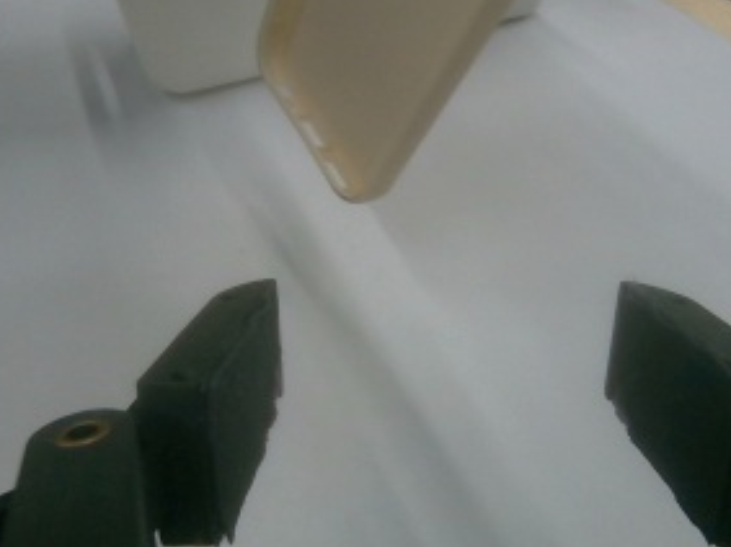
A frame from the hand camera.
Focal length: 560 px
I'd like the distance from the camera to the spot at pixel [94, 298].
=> roughly 23.2 centimetres
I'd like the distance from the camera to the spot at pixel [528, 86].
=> roughly 33.0 centimetres
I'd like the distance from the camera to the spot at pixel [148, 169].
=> roughly 28.0 centimetres
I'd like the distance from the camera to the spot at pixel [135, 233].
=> roughly 25.4 centimetres
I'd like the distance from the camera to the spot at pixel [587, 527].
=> roughly 17.5 centimetres
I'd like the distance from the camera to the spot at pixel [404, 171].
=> roughly 28.1 centimetres
